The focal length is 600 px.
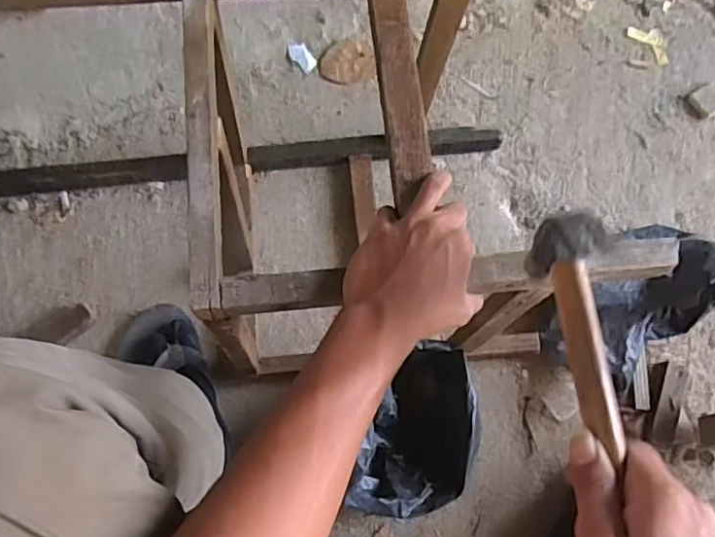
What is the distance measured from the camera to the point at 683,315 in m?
0.768

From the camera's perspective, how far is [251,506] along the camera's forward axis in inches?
10.97

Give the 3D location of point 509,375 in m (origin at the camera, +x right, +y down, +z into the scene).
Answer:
(0.192, 0.139, 0.767)

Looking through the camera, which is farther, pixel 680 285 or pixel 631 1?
pixel 631 1

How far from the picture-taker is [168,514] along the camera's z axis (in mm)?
307

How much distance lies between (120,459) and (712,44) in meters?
1.023

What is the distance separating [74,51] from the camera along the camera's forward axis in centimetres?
86.3

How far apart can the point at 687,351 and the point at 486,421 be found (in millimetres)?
290

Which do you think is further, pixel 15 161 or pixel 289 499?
pixel 15 161

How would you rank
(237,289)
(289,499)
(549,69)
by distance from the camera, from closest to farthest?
(289,499)
(237,289)
(549,69)

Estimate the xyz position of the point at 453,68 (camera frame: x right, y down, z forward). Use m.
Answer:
(0.137, -0.286, 0.928)

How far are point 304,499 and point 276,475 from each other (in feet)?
0.062

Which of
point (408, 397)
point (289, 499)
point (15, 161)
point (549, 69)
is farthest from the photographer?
point (549, 69)

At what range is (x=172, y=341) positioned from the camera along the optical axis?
72.3 centimetres

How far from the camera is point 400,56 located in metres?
0.517

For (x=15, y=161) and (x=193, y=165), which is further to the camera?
(x=15, y=161)

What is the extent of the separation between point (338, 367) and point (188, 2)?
0.344 metres

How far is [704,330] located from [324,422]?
0.677 metres

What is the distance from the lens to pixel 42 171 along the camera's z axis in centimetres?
80.2

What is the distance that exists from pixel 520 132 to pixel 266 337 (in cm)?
46.7

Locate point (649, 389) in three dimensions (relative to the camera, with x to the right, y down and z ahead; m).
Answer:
(0.368, 0.157, 0.770)

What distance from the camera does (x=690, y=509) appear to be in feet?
0.958

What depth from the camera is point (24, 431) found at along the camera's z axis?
24.6 cm
